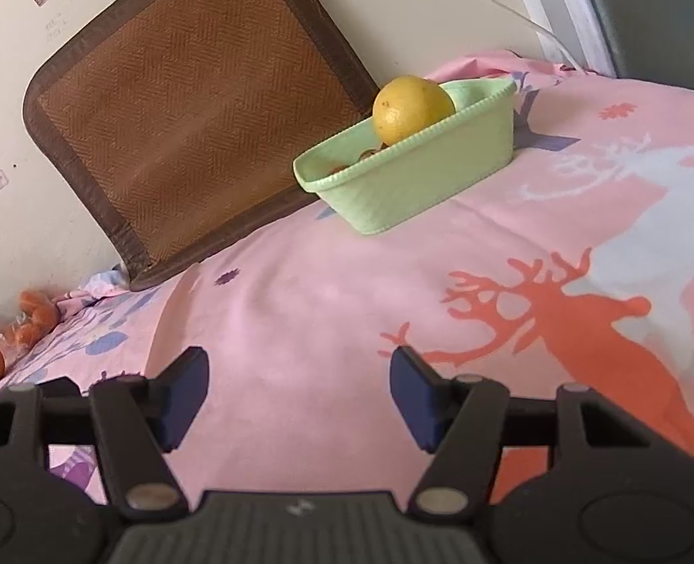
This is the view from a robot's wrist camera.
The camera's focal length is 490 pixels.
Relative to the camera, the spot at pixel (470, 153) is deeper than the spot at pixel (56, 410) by 24 centimetres.
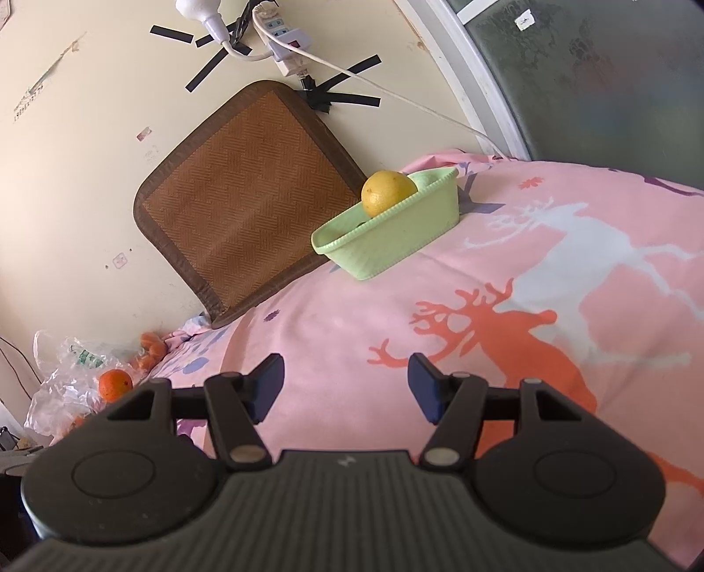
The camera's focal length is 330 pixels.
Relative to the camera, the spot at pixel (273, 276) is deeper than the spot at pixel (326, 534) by 54 centimetres.
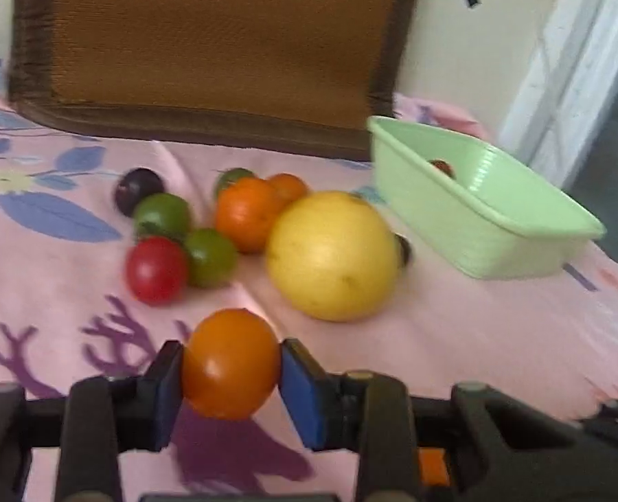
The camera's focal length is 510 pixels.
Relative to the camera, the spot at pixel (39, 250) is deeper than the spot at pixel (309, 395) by 10 centimetres.
